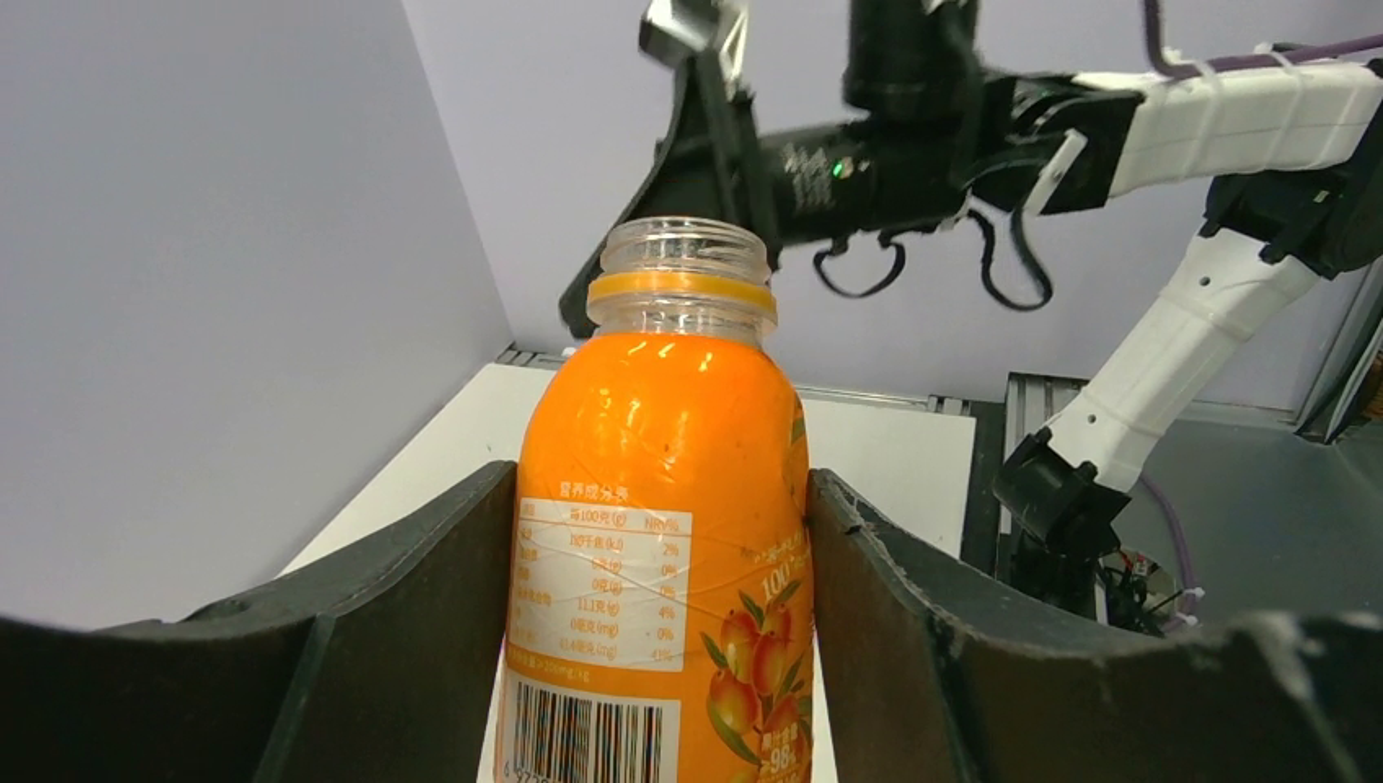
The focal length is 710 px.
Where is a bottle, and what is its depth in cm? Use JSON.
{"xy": [654, 689], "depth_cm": 11.1}
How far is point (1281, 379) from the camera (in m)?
0.735
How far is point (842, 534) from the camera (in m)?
0.111
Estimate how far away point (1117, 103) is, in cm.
32.9
